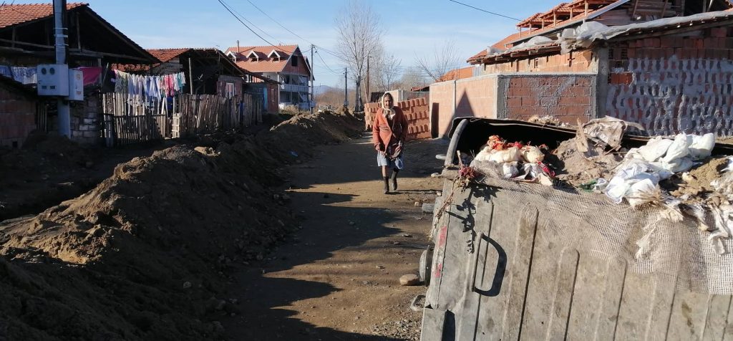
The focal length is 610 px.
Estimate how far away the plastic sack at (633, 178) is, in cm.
288.1
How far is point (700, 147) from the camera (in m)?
3.217
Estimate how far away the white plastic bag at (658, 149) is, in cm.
318.9
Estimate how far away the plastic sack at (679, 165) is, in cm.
310.7
